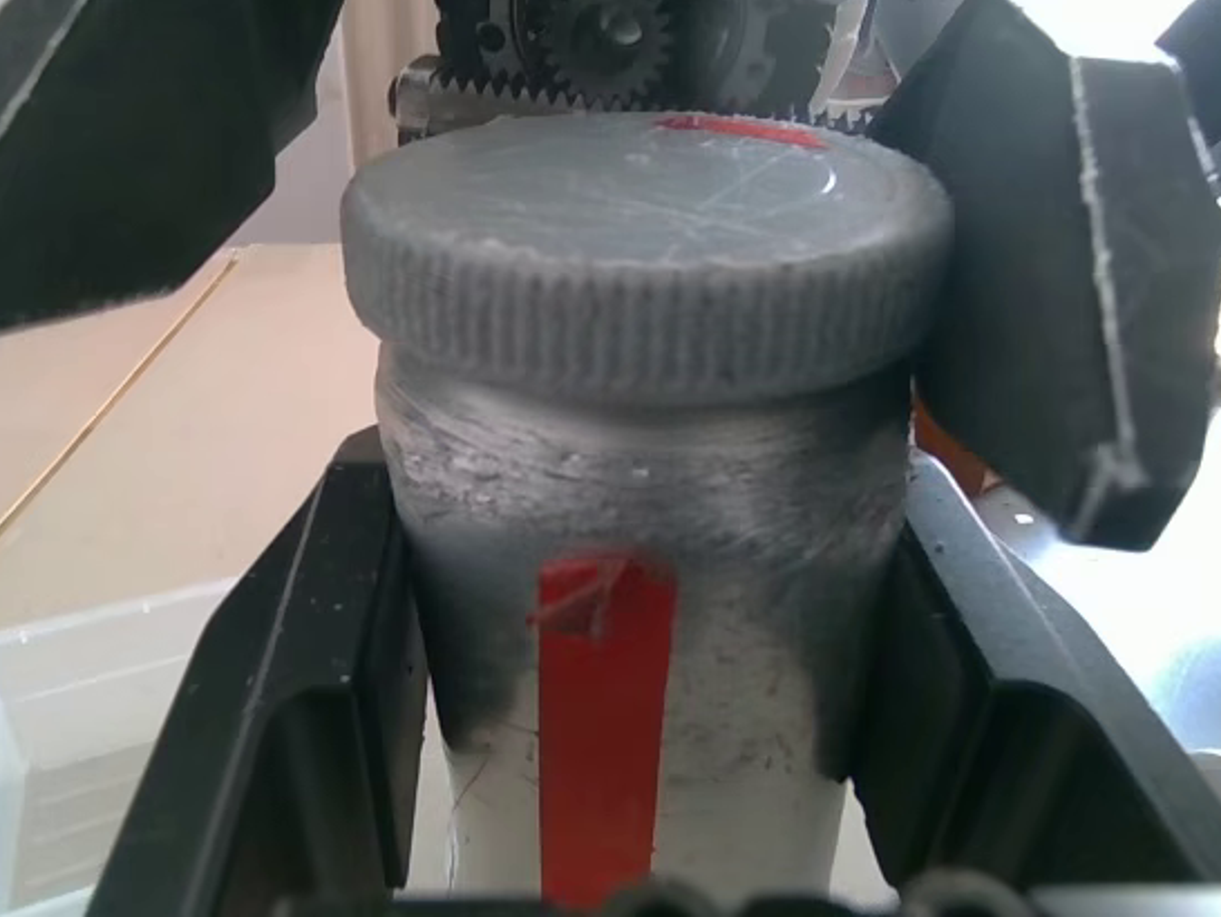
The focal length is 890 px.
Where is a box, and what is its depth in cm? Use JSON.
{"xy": [59, 741], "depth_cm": 25.4}
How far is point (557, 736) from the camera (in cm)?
6.6
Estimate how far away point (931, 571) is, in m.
0.07
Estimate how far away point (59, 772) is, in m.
0.25
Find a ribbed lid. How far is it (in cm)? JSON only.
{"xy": [642, 280], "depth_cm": 5.2}
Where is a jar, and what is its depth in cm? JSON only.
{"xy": [638, 607], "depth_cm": 6.1}
